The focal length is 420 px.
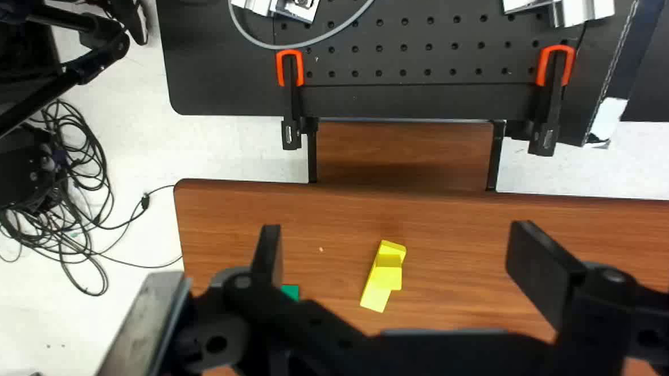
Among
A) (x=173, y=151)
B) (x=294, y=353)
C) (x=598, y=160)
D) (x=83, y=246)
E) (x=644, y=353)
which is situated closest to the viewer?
(x=294, y=353)

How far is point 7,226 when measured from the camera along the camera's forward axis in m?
1.622

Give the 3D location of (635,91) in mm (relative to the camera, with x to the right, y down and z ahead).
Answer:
(304, -97, 430)

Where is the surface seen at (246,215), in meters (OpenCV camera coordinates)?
(-0.113, 0.036, 0.532)

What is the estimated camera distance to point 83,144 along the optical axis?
1.487 meters

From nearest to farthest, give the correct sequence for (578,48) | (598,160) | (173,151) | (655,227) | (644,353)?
(644,353), (578,48), (655,227), (598,160), (173,151)

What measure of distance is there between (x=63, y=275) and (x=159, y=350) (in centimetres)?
200.1

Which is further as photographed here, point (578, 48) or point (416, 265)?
point (416, 265)

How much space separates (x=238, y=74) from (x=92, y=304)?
168.4 centimetres

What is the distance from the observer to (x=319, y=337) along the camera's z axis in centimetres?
8.5

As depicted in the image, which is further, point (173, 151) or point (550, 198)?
point (173, 151)

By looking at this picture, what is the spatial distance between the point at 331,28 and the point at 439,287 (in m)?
0.333

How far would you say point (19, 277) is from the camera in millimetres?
1768

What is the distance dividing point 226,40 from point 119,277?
151.6 cm

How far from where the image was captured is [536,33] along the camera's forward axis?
41.4 centimetres

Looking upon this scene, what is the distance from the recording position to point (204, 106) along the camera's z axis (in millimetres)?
519

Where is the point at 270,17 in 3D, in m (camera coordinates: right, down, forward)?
(-0.069, -0.185, 0.454)

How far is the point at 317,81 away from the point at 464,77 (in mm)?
157

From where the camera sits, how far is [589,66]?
0.414 metres

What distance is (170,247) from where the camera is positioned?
5.196 feet

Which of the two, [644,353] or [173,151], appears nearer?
[644,353]

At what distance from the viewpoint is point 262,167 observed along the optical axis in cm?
139.0

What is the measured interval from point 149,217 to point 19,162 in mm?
442
